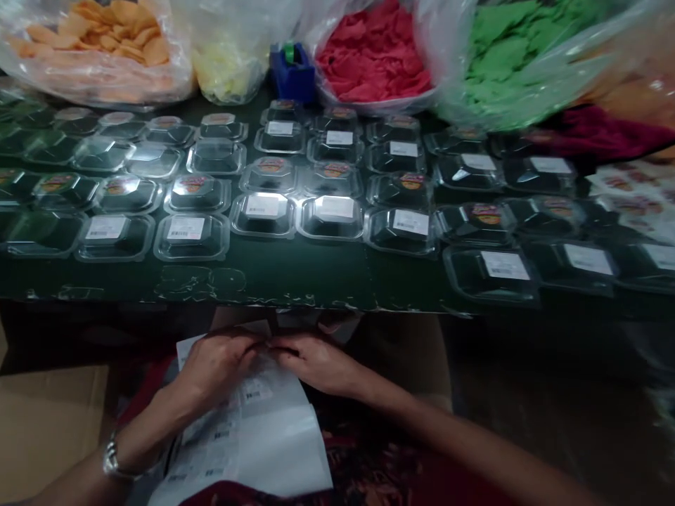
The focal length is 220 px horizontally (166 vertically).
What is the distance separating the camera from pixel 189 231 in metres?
0.206

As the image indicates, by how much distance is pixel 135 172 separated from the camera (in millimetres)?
246

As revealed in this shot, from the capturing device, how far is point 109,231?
17.4 centimetres

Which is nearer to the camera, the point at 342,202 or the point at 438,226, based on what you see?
the point at 342,202

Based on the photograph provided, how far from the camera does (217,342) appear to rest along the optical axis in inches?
8.32

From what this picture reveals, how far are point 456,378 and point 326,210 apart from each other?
42.77 inches

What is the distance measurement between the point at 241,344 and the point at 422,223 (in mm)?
272

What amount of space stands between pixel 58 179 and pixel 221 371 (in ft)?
1.211

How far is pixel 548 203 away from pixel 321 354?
0.368 m

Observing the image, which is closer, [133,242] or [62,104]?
[133,242]

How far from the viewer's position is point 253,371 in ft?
0.905

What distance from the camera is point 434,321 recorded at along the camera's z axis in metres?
0.456

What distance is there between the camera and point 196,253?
0.220m

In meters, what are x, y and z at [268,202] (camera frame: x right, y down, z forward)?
(-0.082, -0.082, 0.258)

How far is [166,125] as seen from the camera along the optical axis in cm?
27.3

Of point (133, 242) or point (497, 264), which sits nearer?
point (133, 242)

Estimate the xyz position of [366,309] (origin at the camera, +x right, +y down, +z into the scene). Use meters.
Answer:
(0.026, 0.079, 0.257)

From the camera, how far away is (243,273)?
0.747 ft

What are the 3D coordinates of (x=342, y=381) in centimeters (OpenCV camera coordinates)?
(0.3, 17.1, 23.8)

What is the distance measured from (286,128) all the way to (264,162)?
0.106 m

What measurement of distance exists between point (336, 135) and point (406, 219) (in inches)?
8.05
